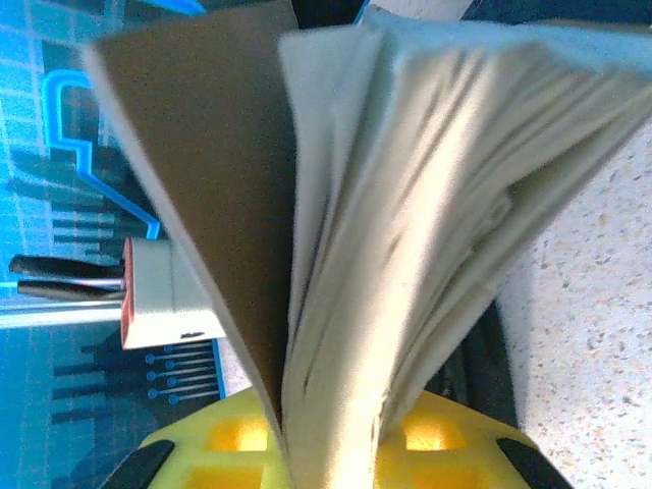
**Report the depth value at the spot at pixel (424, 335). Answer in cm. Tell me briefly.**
The depth is 6.3 centimeters.

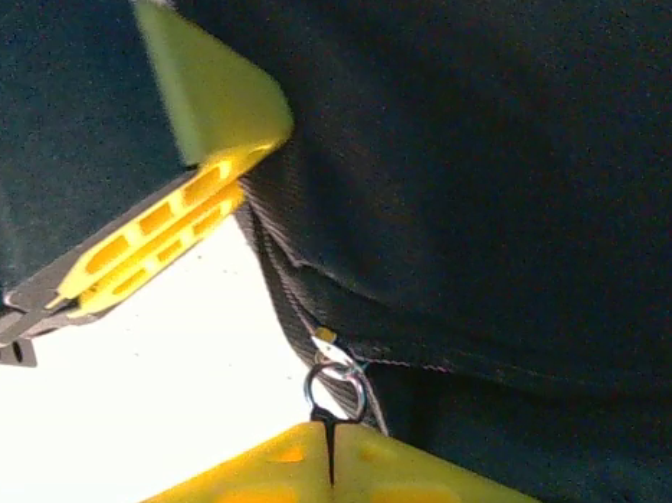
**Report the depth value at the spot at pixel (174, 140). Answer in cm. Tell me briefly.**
The depth is 9.8 centimeters.

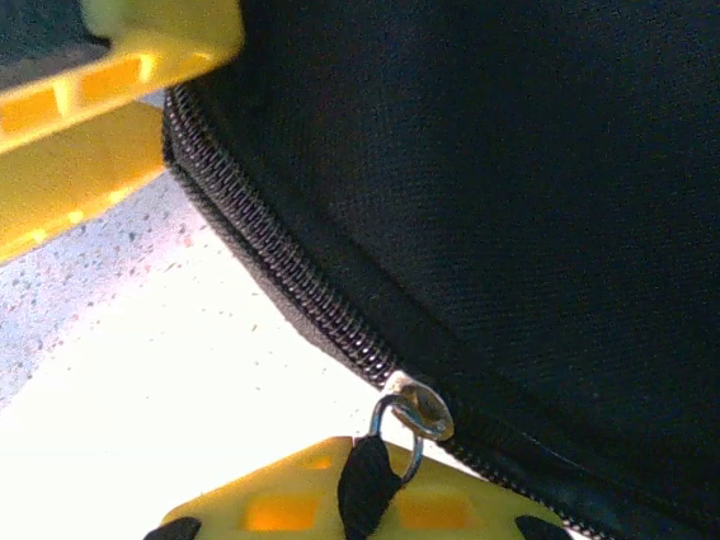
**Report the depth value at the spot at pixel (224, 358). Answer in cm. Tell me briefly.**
The depth is 21.4 centimeters.

